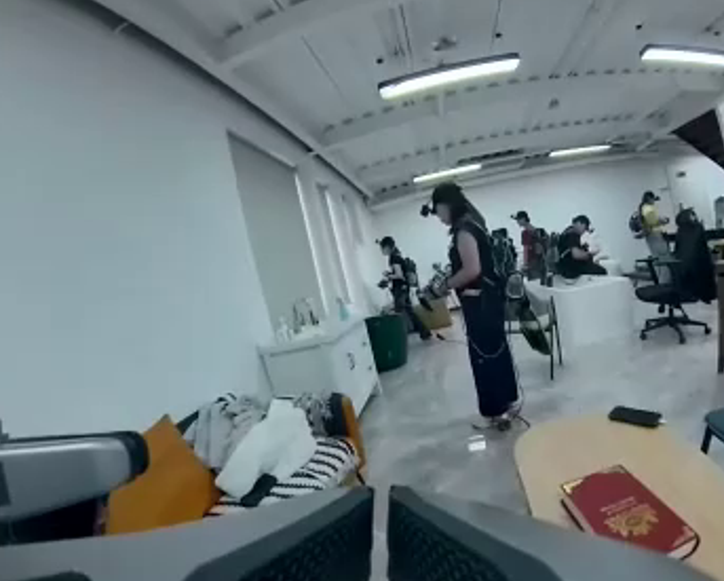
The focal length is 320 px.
- point column 260, row 476 depth estimate: 1.06 meters.
- distance from camera to point column 264, row 157: 3.23 meters.
- point column 288, row 301 camera range: 2.88 meters.
- depth of point column 315, row 127: 3.72 meters.
- point-to-point distance point column 260, row 476–point column 315, row 127: 3.75 meters.
